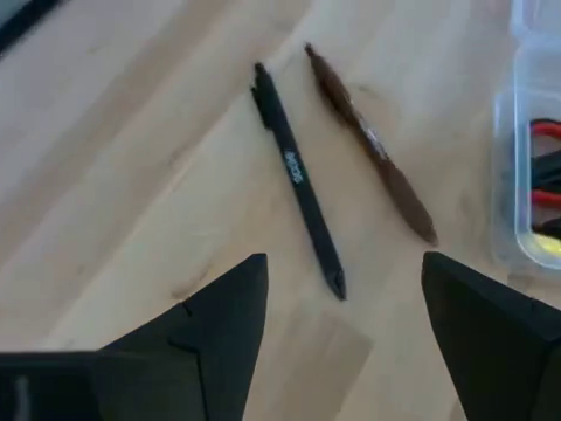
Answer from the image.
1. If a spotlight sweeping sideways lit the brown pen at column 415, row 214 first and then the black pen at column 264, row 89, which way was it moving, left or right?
left
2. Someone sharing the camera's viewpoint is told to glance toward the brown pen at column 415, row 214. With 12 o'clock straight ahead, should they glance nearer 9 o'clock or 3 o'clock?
3 o'clock
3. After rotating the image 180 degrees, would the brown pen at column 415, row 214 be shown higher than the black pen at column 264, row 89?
yes
